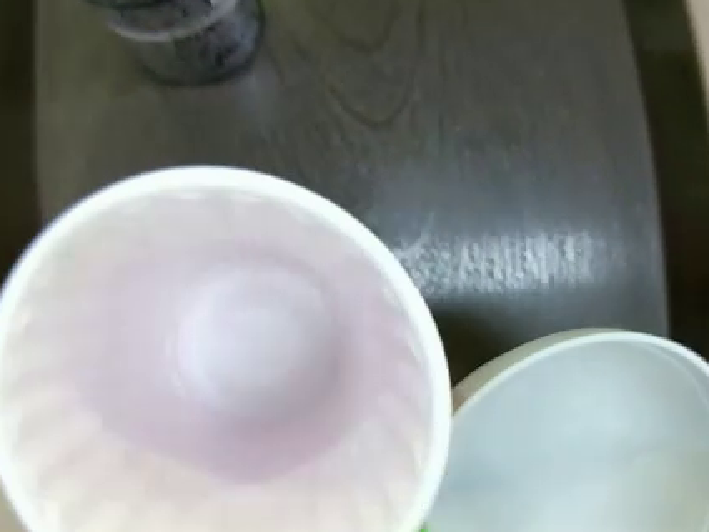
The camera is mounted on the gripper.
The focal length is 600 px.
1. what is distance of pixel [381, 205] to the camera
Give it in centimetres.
22.4 cm
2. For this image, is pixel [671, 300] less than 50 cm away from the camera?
yes
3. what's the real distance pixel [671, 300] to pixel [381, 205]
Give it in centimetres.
14.0 cm
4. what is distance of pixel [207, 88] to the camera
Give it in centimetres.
21.1 cm
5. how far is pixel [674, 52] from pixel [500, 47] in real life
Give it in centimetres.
9.5 cm
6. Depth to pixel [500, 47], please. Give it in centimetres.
22.9 cm
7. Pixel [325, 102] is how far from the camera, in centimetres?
22.0 cm
